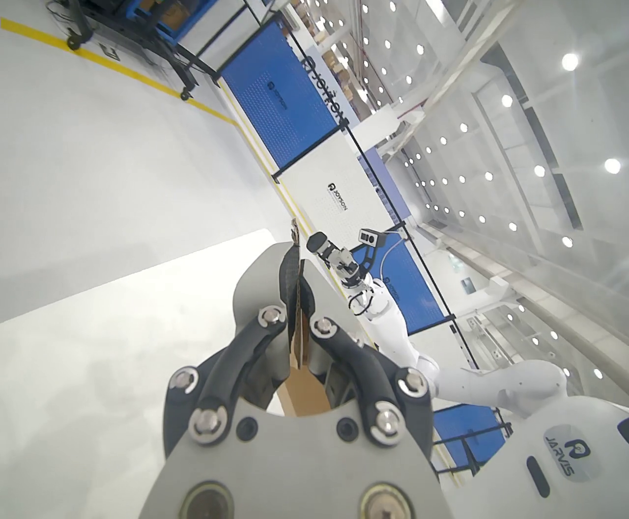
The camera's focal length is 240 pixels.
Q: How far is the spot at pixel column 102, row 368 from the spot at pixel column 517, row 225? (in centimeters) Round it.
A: 628
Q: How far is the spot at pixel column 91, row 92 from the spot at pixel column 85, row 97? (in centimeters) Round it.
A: 9
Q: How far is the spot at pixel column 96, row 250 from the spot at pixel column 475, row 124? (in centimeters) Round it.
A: 574
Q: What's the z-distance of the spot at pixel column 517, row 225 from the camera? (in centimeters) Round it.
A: 448
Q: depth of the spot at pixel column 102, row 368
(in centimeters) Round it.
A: 26
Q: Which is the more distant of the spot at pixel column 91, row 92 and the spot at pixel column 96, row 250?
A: spot at pixel column 91, row 92
